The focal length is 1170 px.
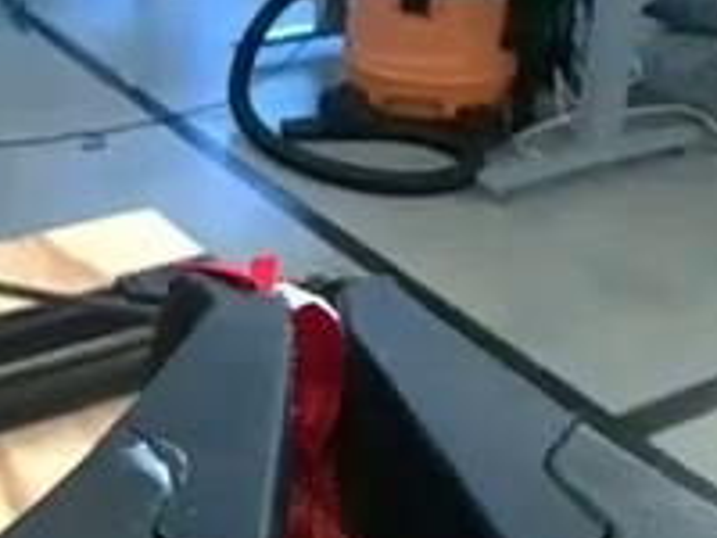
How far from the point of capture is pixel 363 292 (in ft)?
0.333

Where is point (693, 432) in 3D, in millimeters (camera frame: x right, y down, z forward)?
(539, 260, 2020)

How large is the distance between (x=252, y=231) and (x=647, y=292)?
819 mm

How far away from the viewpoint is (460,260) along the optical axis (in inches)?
98.05

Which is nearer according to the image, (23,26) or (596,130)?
(596,130)

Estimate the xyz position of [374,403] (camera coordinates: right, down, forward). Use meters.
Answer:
(0.001, 0.010, 0.088)

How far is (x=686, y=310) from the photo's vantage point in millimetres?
2379

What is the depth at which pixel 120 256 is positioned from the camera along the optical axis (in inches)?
27.44

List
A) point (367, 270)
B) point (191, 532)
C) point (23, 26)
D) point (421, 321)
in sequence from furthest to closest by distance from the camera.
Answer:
point (23, 26), point (367, 270), point (421, 321), point (191, 532)

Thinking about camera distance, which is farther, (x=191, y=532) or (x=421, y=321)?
(x=421, y=321)

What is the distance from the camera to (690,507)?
70mm

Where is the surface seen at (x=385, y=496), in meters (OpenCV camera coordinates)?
(0.002, 0.016, 0.088)

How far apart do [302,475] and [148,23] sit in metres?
3.874

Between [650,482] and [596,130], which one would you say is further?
[596,130]

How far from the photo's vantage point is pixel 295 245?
250.1cm

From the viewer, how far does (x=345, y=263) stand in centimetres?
243.2

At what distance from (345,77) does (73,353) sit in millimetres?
2586

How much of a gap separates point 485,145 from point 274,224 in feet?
2.228

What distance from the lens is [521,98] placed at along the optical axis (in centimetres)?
319.4

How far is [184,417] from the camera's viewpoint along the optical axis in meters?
0.076

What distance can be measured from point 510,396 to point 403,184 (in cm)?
268.0

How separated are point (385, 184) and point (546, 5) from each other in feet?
2.374

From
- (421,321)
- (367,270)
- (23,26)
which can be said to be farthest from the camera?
(23,26)
